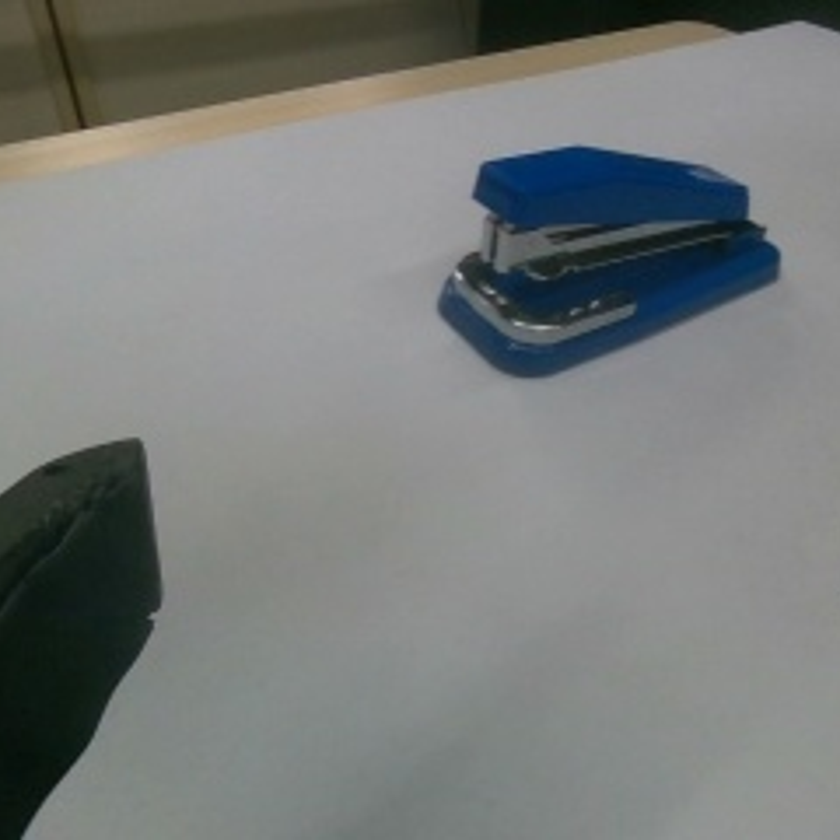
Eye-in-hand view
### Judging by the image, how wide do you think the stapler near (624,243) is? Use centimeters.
6.9 cm.

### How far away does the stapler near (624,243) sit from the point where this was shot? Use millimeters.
265 mm.

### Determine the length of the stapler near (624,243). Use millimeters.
116 mm.

